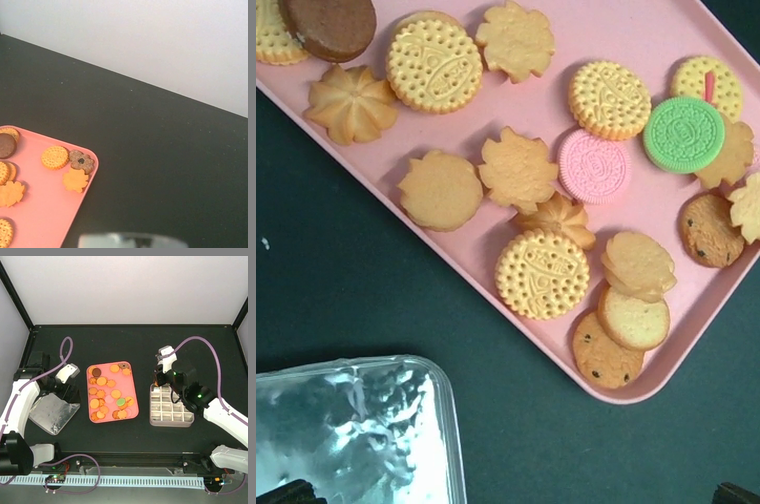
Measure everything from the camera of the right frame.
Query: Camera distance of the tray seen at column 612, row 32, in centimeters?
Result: It's about 27.0 centimeters away.
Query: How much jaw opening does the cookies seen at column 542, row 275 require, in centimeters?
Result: 4.7 centimeters wide.
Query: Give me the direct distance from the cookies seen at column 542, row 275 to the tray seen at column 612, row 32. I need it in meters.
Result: Close to 0.155 meters.
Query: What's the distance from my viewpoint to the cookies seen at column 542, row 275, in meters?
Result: The depth is 0.229 meters.
